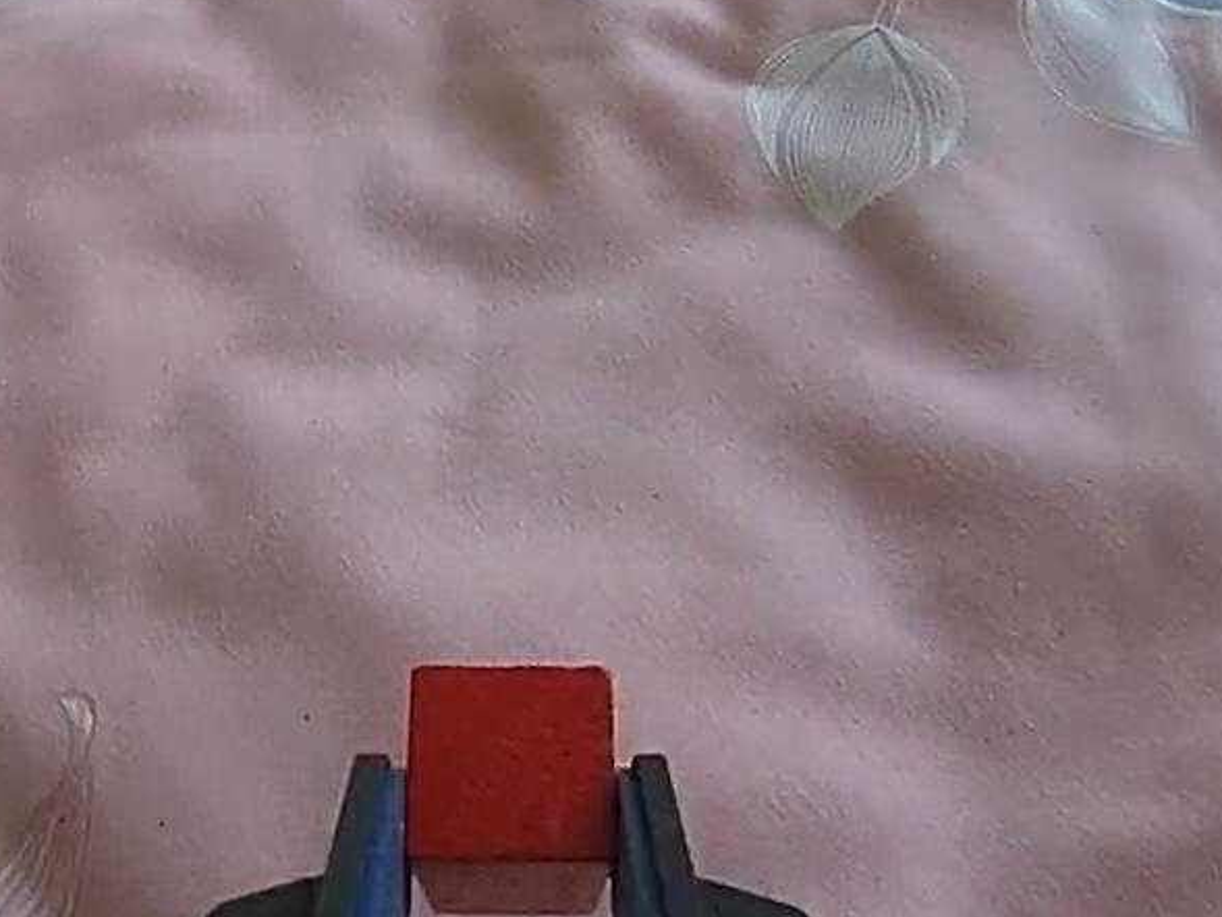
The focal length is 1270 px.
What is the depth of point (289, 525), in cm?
21.4
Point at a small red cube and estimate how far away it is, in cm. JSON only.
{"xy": [511, 752], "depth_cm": 12.1}
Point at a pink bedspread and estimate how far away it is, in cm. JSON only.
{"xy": [293, 21], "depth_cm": 29.2}
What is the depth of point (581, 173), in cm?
25.8
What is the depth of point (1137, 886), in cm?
16.5
